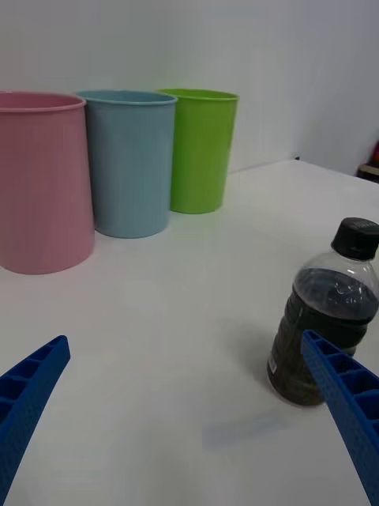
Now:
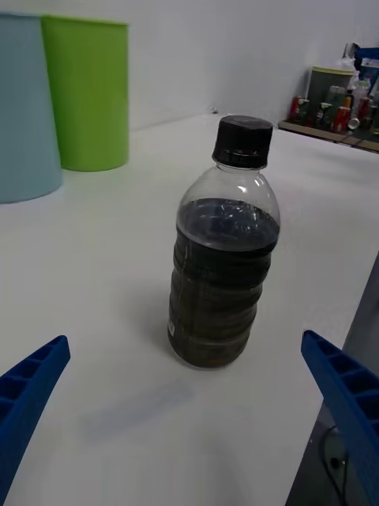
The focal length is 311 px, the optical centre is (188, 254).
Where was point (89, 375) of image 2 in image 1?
[206, 394]
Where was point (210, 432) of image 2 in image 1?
[305, 459]
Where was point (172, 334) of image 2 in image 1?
[273, 372]
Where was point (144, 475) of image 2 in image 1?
[254, 481]
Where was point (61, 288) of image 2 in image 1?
[178, 318]
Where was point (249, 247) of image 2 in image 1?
[354, 317]
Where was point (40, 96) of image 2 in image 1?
[166, 158]
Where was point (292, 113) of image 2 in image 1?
[374, 157]
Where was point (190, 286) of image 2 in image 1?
[300, 338]
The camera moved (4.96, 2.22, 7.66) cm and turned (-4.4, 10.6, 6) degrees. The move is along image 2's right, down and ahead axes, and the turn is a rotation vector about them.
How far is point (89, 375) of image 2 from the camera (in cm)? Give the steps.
Same point in image 1: (206, 394)
Lens distortion: small
With the camera's turn undone = (206, 394) rotated by (4.4, -10.6, -6) degrees = (162, 367)
Disparity in x = 162 − 89 = 73 px
Pixels from centre = 162 − 188 = -26 px
Depth = (focal length × move right − pixels from centre × move ahead) ÷ disparity = (311 × 4.96 − (-26) × 7.66) ÷ 73 = (1542.56 − (-199.16)) ÷ 73 = 1741.72 ÷ 73 = 23.9 cm
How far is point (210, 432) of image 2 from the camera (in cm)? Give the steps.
Same point in image 1: (305, 459)
Lens distortion: small
With the camera's turn undone = (305, 459) rotated by (4.4, -10.6, -6) degrees = (257, 408)
Disparity in x = 257 − 210 = 47 px
Pixels from centre = 257 − 188 = 69 px
Depth = (focal length × move right − pixels from centre × move ahead) ÷ disparity = (311 × 4.96 − 69 × 7.66) ÷ 47 = (1542.56 − 528.54) ÷ 47 = 1014.02 ÷ 47 = 21.6 cm
